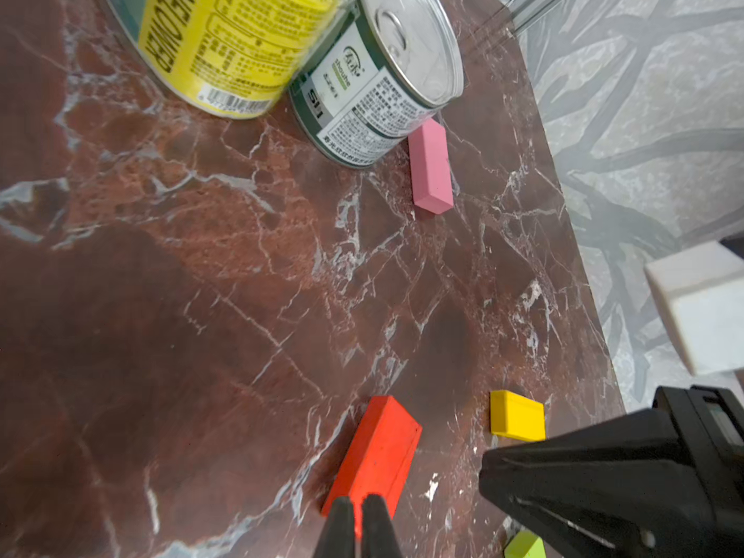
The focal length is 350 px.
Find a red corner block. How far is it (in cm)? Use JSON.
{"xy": [384, 444], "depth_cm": 17.2}
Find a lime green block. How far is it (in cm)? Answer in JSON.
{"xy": [525, 552], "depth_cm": 23.9}
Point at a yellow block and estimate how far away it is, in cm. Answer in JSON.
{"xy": [517, 414], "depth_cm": 26.4}
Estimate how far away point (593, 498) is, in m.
0.134
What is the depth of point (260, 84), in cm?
15.0
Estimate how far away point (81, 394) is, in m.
0.113
